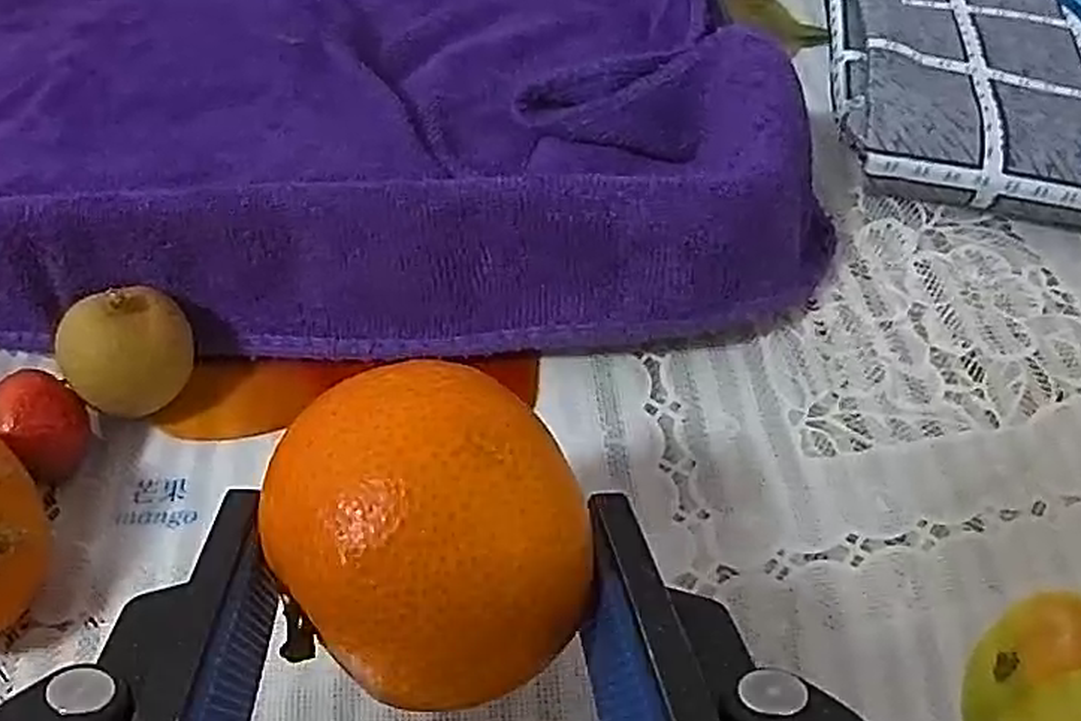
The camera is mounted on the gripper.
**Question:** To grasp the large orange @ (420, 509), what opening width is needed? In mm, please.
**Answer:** 34 mm.

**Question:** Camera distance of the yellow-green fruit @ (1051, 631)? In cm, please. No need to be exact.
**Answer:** 12 cm.

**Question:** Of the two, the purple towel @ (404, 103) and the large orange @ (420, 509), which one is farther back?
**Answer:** The purple towel.

